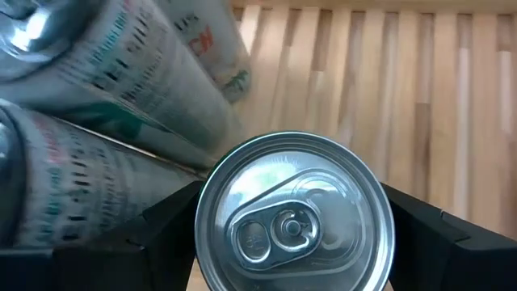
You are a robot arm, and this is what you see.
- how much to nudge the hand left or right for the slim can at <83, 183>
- 5.7 centimetres to the left to line up with the slim can at <83, 183>.
